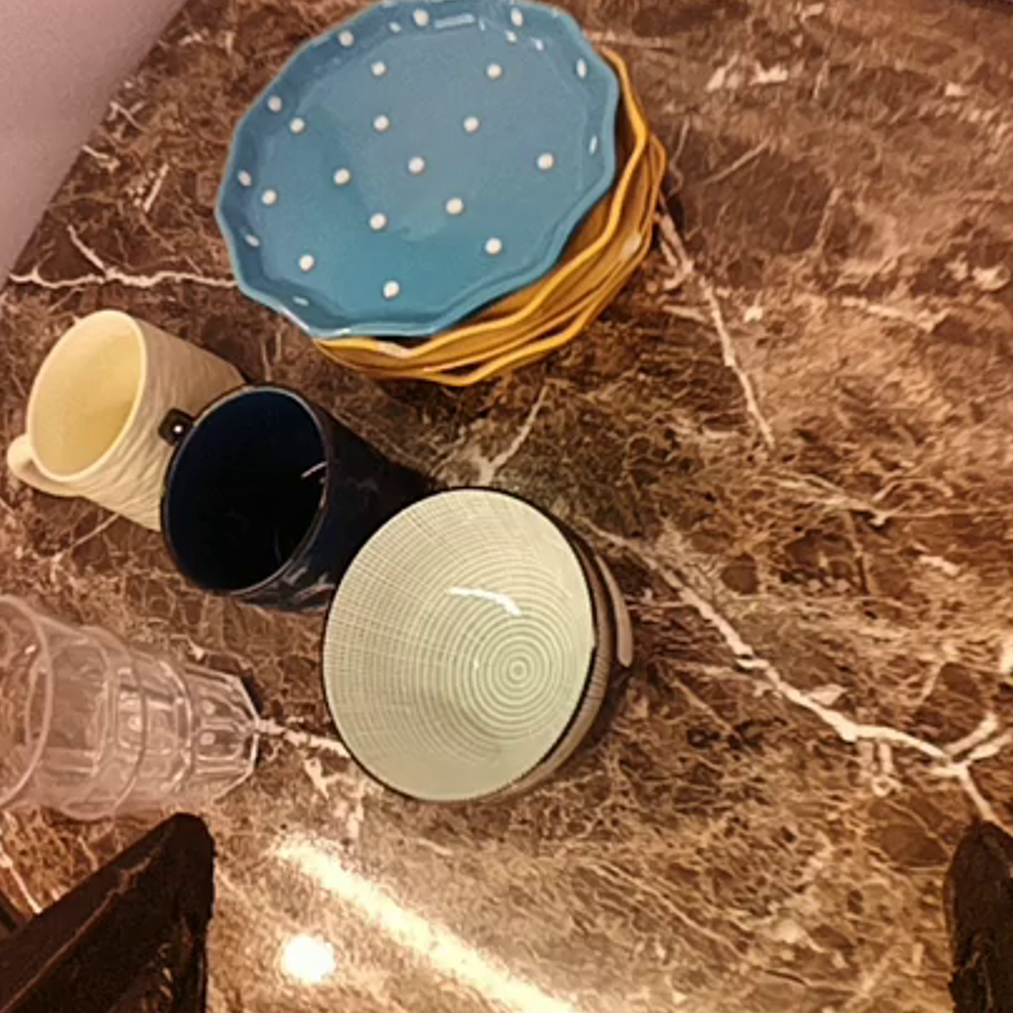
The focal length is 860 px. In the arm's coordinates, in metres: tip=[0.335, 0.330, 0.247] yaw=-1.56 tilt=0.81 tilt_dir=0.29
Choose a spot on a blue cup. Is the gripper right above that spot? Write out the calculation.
Blue cup: at (277, 495)
Spot straight below the gripper: (757, 772)
Offset right in the image ≈ -0.212 m
Offset up in the image ≈ 0.123 m
Image right, in the arm's axes = (cos(yaw), sin(yaw)) = (cos(-1.56), sin(-1.56)) = (0.011, -1.000)
Image up, in the arm's axes = (-sin(yaw), cos(yaw)) = (1.000, 0.011)
Move = offset right × image right + offset up × image up = -0.212 × (0.011, -1.000) + 0.123 × (1.000, 0.011) = (0.121, 0.213) m
Goal = tip + move = (0.335, 0.330) + (0.121, 0.213) = (0.456, 0.543) m
Length of the move = √(0.121² + 0.213²) = 0.245 m
Lined up (within 0.02 m)? 0.245 ≥ 0.02, so no
